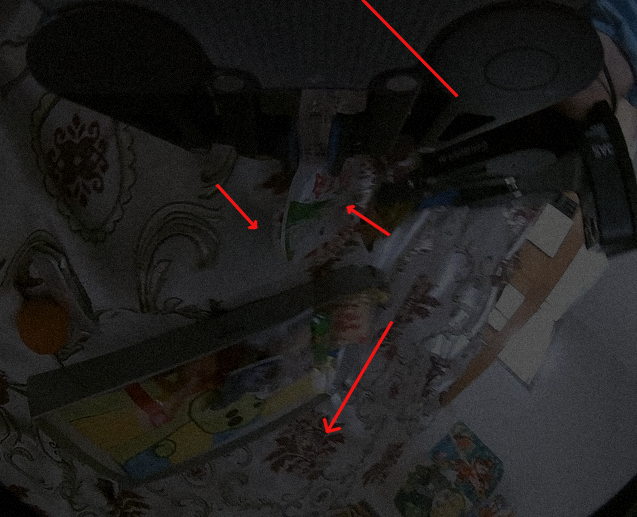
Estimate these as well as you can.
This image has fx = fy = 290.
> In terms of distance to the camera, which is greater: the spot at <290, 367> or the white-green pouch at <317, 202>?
spot at <290, 367>
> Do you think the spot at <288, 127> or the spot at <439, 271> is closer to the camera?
spot at <288, 127>
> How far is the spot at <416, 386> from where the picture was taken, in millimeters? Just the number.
563
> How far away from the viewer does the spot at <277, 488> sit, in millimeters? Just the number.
397
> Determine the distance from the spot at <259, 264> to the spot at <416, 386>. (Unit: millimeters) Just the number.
534
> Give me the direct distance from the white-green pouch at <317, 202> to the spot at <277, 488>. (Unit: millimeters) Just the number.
538
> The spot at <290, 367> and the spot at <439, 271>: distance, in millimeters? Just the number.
274
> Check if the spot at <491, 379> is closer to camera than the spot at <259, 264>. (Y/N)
N.
